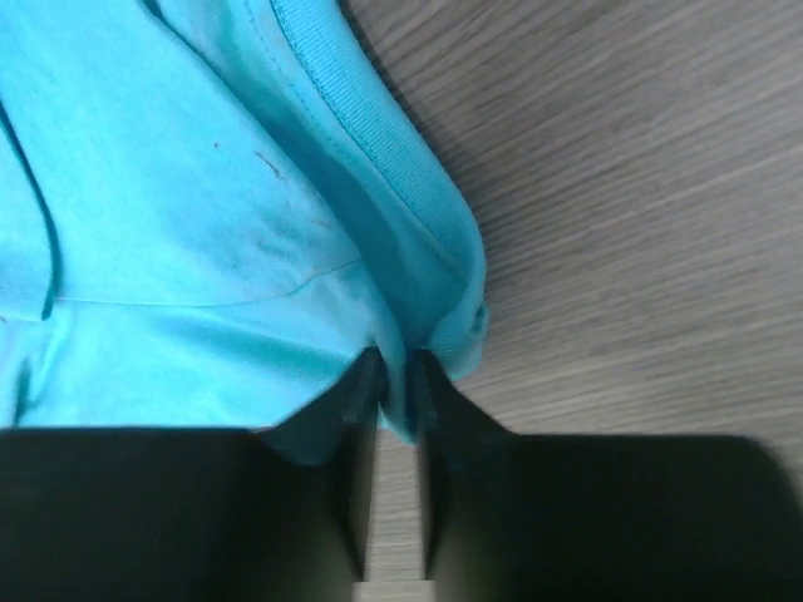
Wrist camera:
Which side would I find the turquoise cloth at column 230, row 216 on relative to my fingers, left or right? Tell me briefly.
I'd say left.

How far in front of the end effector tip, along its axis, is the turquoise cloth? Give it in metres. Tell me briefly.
I'd say 0.036m.

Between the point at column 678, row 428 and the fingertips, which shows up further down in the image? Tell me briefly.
In the image, the point at column 678, row 428 appears further down.

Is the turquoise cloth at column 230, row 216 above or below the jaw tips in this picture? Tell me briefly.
The turquoise cloth at column 230, row 216 appears above the jaw tips in the picture.

